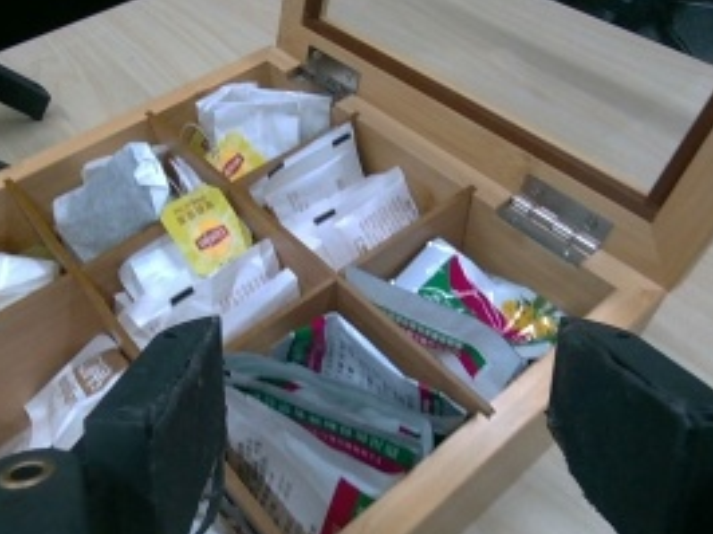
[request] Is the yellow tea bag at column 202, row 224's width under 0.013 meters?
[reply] No
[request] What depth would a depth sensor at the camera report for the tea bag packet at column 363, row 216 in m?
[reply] ~0.247 meters
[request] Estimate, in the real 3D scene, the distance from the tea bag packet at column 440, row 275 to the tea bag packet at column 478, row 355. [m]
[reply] ~0.043 meters
